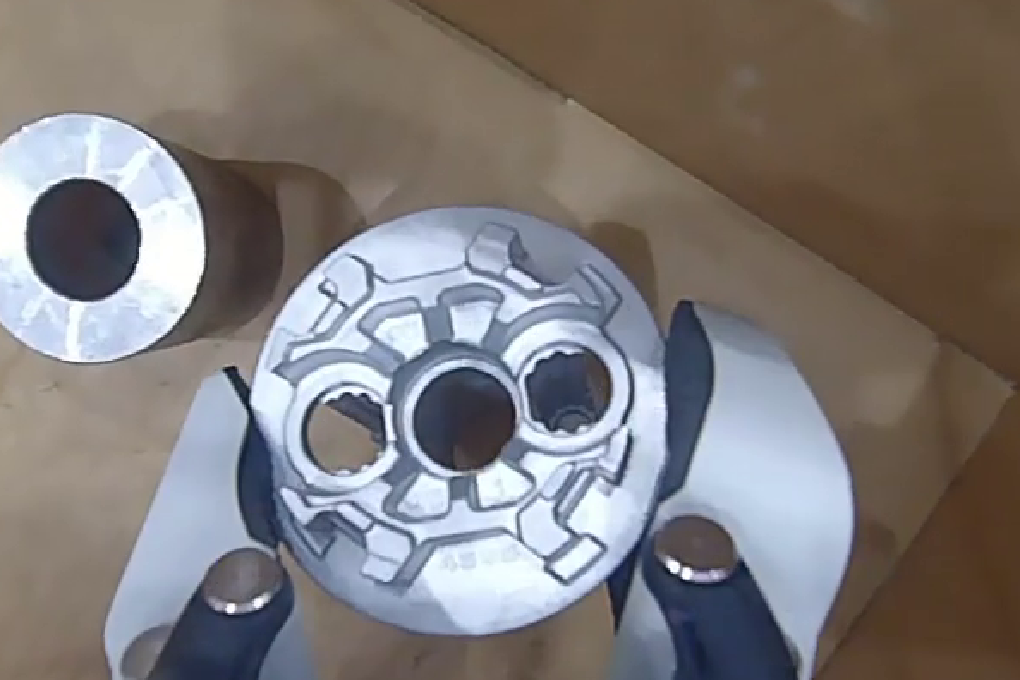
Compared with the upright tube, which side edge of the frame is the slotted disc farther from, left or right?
Left
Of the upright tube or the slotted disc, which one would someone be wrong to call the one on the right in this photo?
The upright tube
